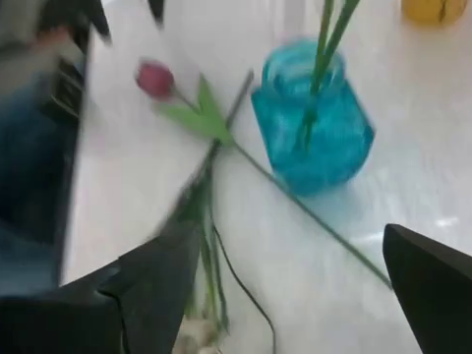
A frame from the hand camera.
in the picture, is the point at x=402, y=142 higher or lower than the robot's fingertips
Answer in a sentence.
The point at x=402, y=142 is higher in the picture.
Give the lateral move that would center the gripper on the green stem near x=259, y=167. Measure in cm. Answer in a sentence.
For the fingers to line up with the green stem near x=259, y=167, the hand should shift 1.6 cm left.
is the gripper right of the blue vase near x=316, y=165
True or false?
False.
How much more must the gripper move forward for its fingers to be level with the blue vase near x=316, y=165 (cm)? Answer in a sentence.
The approach-axis offset between the TCP and the blue vase near x=316, y=165 is 9.3 cm.
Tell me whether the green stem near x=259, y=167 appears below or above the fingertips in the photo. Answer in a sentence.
In the photo, the green stem near x=259, y=167 is above the fingertips.
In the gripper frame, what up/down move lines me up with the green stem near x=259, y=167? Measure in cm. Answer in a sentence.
The TCP, moving up or down in the gripper's own frame to center on the green stem near x=259, y=167, needs to go 3.9 cm down.
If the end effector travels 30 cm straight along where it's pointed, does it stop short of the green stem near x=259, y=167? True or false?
False.
